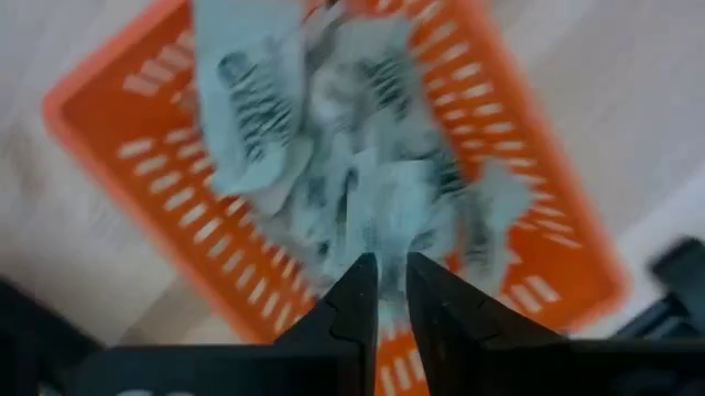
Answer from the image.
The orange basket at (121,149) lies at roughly 4.1 inches from the camera.
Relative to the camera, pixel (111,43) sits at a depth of 3.5 inches.
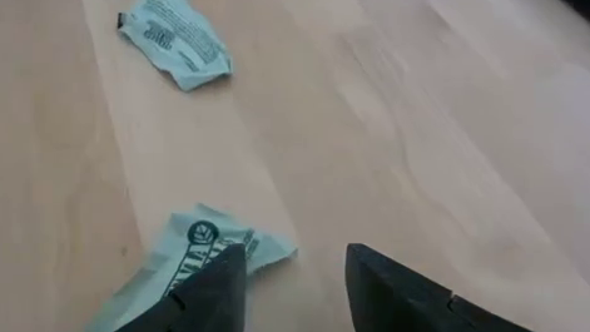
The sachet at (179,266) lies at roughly 4.3 inches from the camera.
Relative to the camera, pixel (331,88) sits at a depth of 7.1 inches.
